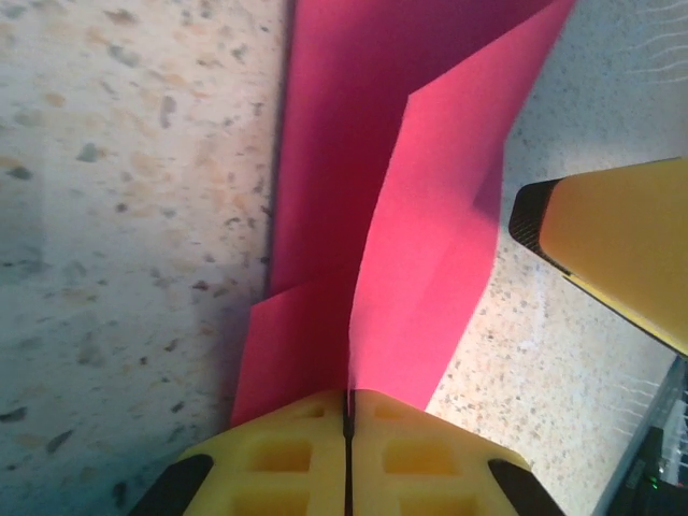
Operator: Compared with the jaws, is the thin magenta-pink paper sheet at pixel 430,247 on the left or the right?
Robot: right
